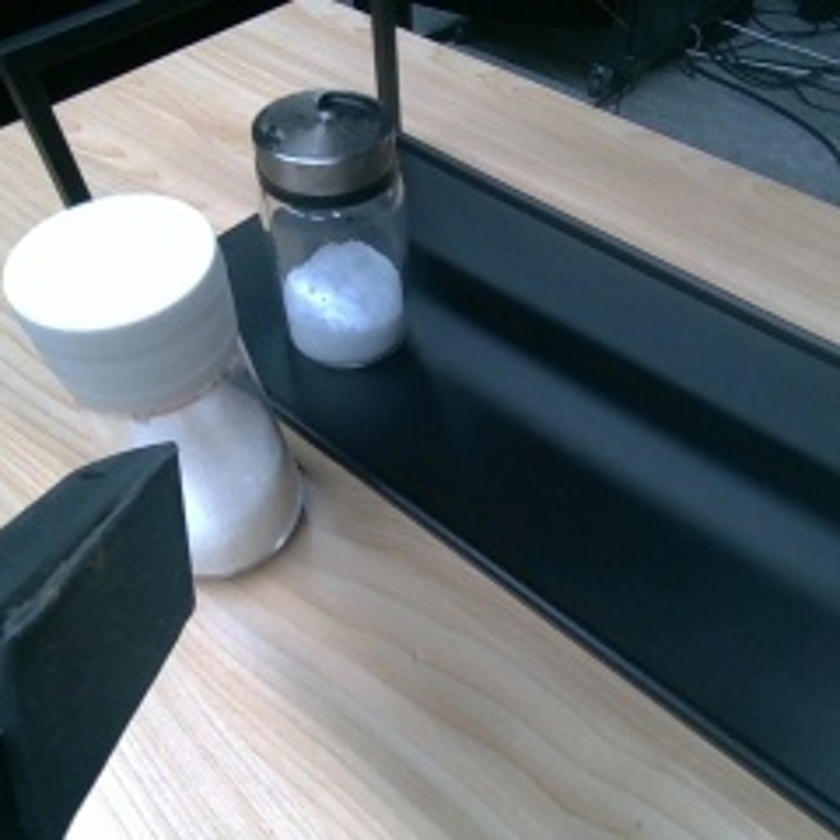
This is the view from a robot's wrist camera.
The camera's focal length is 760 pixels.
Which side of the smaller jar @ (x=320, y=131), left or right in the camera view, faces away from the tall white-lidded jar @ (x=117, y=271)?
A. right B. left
A. right
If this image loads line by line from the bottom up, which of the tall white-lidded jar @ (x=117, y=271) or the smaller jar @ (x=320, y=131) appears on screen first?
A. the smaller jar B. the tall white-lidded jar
B. the tall white-lidded jar
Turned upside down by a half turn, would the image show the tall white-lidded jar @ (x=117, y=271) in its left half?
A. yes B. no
B. no
